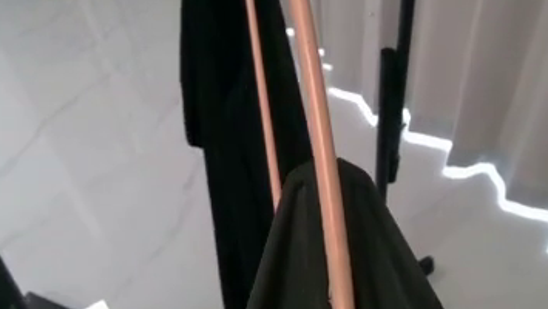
Compute the norm of the vector from the spot at pixel (465, 190) to the spot at pixel (215, 300).
A: 80 cm
B: 690 cm
C: 336 cm
D: 164 cm
=> A
Is the spot at pixel (125, 82) nearer the camera than the spot at pixel (465, 190), or is it the reverse?
A: the spot at pixel (125, 82)
B: the spot at pixel (465, 190)
=> B
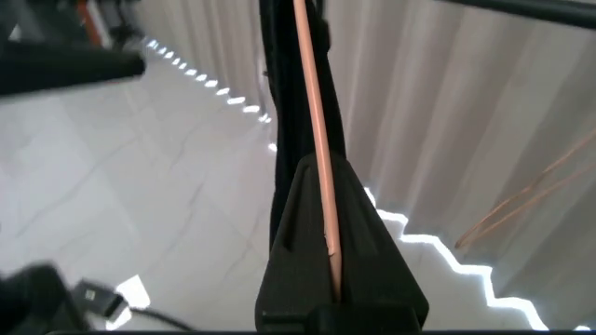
Compute the norm of the vector from the spot at pixel (211, 239) to the spot at pixel (113, 122).
A: 130 cm
B: 1124 cm
C: 267 cm
D: 548 cm
=> A
Is the spot at pixel (453, 244) nearer the camera than the spot at pixel (77, 183), or is it the reverse?
A: the spot at pixel (453, 244)
B: the spot at pixel (77, 183)
=> A
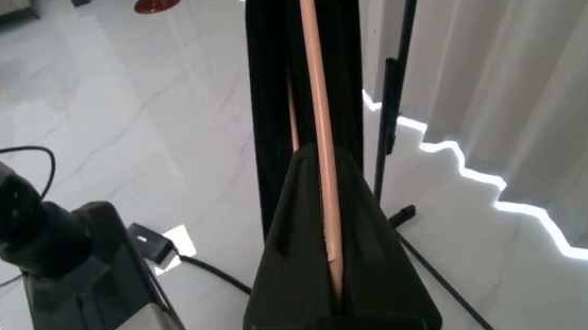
Compute the norm of the vector from the spot at pixel (100, 24) to the spot at pixel (57, 268).
A: 272 cm
B: 924 cm
C: 147 cm
D: 501 cm
=> A
Is the spot at pixel (89, 287) nearer the camera than the spot at pixel (390, 10), or is it the reverse?
A: the spot at pixel (390, 10)
B: the spot at pixel (89, 287)
=> B
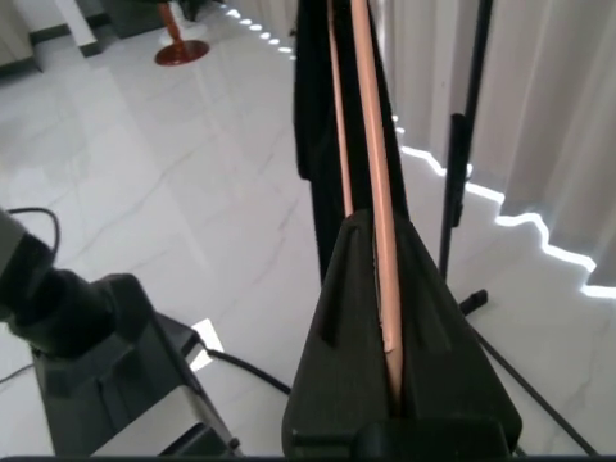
Compute the norm of the vector from the spot at pixel (522, 212) to the spot at pixel (270, 109).
A: 39 cm
B: 134 cm
C: 89 cm
D: 59 cm
=> B
